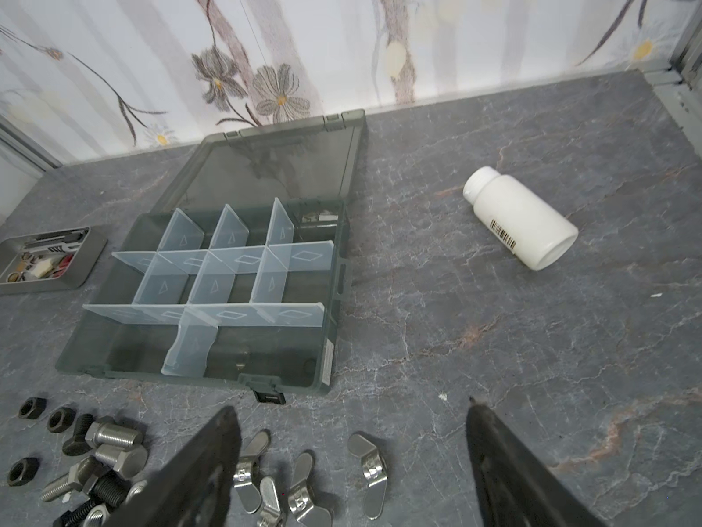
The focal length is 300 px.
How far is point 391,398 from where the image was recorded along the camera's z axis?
0.270m

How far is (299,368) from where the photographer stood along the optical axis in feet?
0.983

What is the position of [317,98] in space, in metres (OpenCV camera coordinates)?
(-0.058, -0.269, 0.512)

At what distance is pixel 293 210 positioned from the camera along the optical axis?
14.34 inches

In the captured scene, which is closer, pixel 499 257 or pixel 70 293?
pixel 499 257

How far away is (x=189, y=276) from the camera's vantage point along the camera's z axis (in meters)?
0.399

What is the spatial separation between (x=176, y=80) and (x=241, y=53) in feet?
0.446

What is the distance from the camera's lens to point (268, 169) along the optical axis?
0.465 metres

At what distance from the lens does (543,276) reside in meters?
0.291

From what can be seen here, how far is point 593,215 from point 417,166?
0.660 feet

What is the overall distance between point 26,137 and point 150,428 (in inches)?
27.91

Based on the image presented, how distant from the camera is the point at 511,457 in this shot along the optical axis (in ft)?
0.244

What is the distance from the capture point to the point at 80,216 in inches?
21.07

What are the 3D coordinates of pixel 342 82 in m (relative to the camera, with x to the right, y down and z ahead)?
(-0.015, -0.282, 0.488)

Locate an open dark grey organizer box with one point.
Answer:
(202, 371)

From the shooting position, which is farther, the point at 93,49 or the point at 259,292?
the point at 93,49

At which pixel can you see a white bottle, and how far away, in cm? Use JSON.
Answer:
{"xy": [521, 223], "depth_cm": 27.6}

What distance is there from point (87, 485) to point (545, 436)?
15.56 inches

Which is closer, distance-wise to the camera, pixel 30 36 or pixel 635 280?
pixel 635 280
